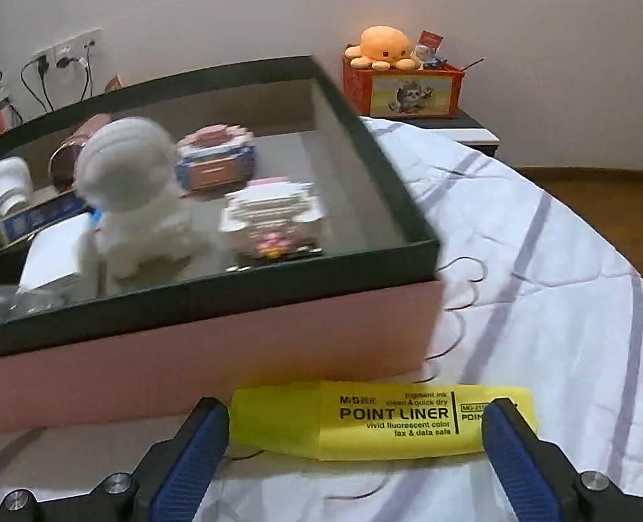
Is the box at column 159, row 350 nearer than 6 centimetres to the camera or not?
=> No.
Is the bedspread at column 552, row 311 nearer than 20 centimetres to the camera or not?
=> Yes.
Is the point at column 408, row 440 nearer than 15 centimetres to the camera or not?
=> Yes.
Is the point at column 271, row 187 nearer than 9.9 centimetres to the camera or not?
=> No.
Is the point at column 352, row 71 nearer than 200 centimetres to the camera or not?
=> Yes.
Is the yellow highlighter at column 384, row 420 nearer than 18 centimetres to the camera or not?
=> Yes.
